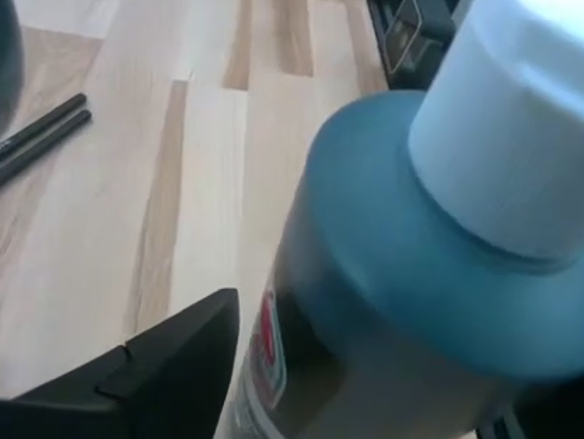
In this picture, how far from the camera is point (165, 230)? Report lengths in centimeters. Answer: 21.3 centimeters.
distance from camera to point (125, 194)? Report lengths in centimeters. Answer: 22.2 centimeters.
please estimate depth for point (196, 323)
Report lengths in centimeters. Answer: 8.3 centimeters.
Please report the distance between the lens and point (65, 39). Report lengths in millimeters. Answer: 282 millimeters.
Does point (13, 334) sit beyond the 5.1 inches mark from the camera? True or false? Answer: True.
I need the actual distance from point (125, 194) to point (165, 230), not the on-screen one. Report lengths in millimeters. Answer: 28 millimeters.
